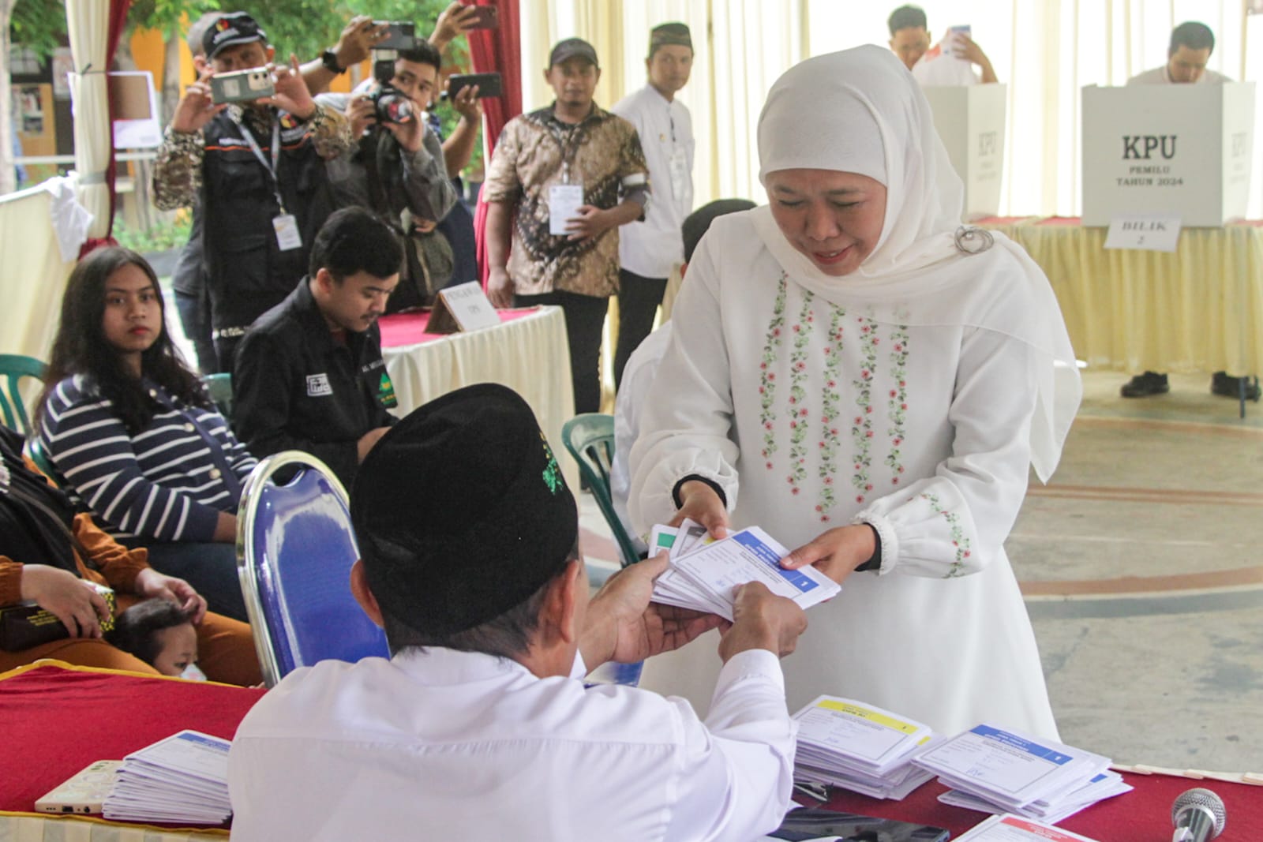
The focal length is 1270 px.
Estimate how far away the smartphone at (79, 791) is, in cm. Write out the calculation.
Opposite edges: (43, 813), (122, 761)
True size parallel to the image plane: about 11.4 cm
Size in the image = sqrt((122 - 43)^2 + (813 - 761)^2) = 95 px
Distance = focal length * true size / size in the image = 1270 * 11.4 / 95 = 152.4 cm
